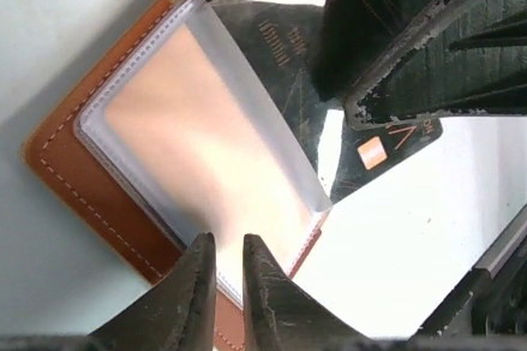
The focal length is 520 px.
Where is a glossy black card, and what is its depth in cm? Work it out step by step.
Pixel: (310, 17)
Edges: (274, 100), (400, 21)
Size in the image = sqrt((400 - 274)^2 + (100 - 21)^2) = 149 px
Real size ≈ 4.6 cm
Depth = focal length * real size / size in the image = 520 * 4.6 / 149 = 16.1 cm
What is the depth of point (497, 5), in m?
0.12
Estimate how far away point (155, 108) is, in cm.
13.3
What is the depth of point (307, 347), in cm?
7.2
